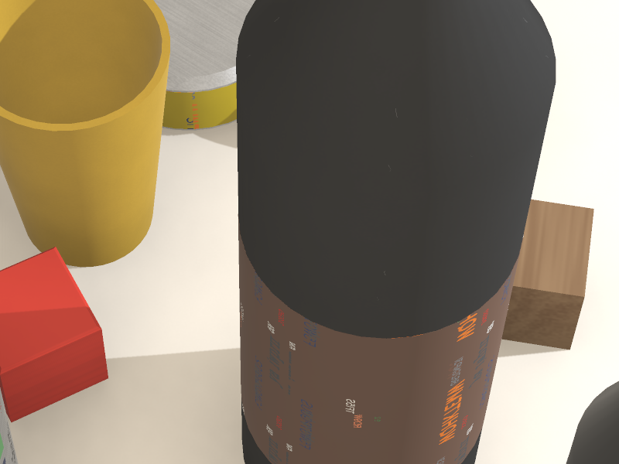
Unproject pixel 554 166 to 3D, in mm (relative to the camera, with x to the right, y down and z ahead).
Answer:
(101, -27, 799)

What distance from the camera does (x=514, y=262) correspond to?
587 mm

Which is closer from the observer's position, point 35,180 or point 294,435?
point 294,435

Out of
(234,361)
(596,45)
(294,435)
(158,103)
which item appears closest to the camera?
(294,435)

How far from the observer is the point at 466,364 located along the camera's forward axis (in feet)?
2.000

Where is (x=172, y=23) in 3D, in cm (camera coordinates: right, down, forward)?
(-5.6, -8.5, 79.0)

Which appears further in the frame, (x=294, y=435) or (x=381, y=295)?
(x=294, y=435)

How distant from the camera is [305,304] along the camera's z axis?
22.53 inches

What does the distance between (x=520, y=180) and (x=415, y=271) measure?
0.039 metres

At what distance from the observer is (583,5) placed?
84.6 cm

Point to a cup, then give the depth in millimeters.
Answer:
[76,80], 754 millimeters

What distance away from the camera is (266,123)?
0.518m

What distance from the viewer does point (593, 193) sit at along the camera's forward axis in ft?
2.599

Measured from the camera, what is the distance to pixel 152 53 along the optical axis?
0.716 m

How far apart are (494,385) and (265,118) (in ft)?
0.838

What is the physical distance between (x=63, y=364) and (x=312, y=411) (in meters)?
0.129

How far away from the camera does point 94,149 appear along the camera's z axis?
27.03 inches
